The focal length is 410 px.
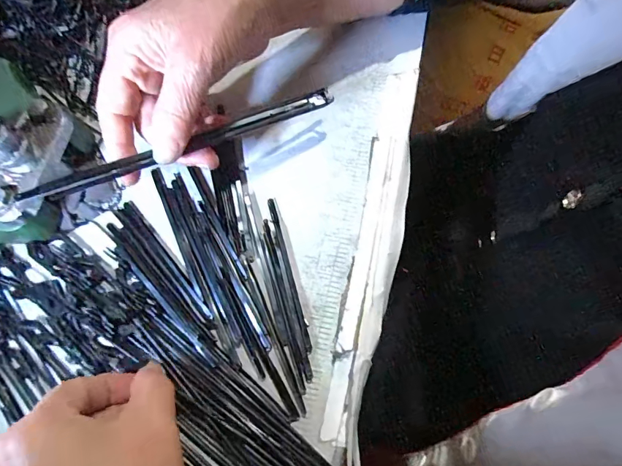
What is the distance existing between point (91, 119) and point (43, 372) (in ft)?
0.57

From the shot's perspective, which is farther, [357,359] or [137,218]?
[137,218]

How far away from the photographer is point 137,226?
279mm

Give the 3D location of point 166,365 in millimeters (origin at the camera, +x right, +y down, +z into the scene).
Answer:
(-82, 76, 241)

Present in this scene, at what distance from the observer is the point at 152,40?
22.3 cm

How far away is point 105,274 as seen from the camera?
0.878ft

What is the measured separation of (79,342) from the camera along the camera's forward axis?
25.4 cm

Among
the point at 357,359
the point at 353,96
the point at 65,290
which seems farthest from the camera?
the point at 353,96

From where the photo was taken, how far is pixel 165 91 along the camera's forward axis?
22.5 cm

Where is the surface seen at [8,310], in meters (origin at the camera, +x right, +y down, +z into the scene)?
(-0.185, 0.048, 0.266)

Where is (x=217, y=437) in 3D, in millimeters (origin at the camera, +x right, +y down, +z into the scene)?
(-52, 114, 232)

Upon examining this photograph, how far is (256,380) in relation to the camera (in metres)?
0.24

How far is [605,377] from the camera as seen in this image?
0.539ft

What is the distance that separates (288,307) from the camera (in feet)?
0.83

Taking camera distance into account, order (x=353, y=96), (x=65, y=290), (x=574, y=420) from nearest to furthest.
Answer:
(x=574, y=420) < (x=65, y=290) < (x=353, y=96)

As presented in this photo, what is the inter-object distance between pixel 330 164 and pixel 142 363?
168 mm

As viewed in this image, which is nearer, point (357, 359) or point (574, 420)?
point (574, 420)

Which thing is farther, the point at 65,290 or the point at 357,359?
the point at 65,290

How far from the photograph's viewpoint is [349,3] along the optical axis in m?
0.28

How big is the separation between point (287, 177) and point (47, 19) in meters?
0.22

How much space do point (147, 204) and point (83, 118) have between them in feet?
0.24

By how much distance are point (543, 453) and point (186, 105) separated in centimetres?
24.3

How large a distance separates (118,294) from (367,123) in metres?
0.20
